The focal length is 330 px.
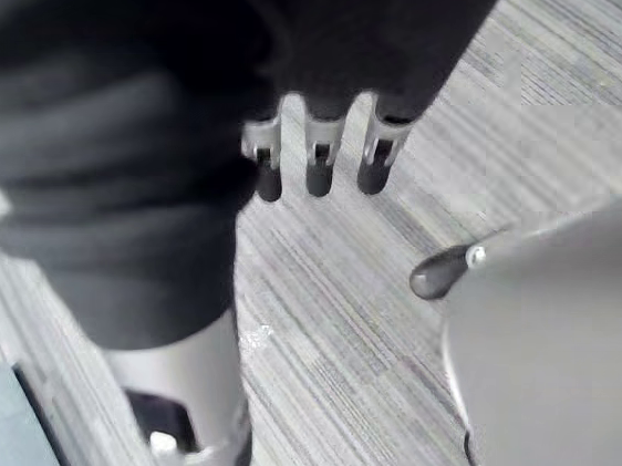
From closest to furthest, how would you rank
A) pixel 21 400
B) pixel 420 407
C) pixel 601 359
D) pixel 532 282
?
pixel 601 359 → pixel 532 282 → pixel 420 407 → pixel 21 400

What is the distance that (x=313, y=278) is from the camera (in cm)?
59.0

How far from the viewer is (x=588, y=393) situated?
0.392 ft

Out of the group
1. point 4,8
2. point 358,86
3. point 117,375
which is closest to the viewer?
point 4,8

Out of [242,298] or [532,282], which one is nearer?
[532,282]

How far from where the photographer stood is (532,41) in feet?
1.752

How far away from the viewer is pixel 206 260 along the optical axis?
0.061 m

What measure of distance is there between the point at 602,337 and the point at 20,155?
0.550ft

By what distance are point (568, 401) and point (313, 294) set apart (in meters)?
0.477

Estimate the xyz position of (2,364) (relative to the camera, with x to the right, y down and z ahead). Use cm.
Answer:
(-77.4, 33.1, 79.9)

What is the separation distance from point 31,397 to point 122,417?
0.272 metres

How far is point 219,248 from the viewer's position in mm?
63

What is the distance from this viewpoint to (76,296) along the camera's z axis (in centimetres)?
5.6

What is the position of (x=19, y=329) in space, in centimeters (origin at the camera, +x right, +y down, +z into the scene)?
(-78.1, 25.8, 86.0)

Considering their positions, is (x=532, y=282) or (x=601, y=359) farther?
(x=532, y=282)

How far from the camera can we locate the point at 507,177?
0.517 meters

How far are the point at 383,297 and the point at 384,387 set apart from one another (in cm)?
14.6

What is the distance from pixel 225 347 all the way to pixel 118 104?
53 mm

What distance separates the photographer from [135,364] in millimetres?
64

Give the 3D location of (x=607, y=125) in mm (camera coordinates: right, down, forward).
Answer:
(421, -153, 489)

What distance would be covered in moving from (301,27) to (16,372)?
1.164 metres

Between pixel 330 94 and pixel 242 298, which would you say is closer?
pixel 330 94

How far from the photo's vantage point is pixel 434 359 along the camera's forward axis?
1.690 ft
